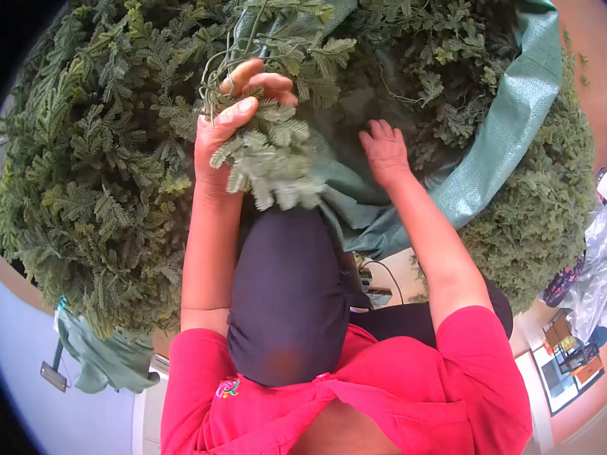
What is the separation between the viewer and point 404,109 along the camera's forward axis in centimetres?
44.0

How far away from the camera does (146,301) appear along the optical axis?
1.193 feet

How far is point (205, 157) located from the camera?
203mm

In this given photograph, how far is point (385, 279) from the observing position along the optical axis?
0.896 m

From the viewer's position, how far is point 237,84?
16.6 centimetres

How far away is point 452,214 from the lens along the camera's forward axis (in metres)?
0.372

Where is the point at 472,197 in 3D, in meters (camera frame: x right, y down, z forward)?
(0.303, -0.060, 0.340)

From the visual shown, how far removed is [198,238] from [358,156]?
0.382m

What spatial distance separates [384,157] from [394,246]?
0.633 ft

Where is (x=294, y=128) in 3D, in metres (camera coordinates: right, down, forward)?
(-0.009, -0.086, 0.190)

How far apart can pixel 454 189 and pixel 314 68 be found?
335 millimetres

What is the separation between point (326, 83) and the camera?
244 millimetres

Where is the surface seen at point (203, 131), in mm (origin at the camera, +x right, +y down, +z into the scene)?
(-94, -88, 190)

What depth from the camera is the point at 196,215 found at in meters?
0.257

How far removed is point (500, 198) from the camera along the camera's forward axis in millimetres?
422

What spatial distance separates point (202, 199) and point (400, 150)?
0.346 meters
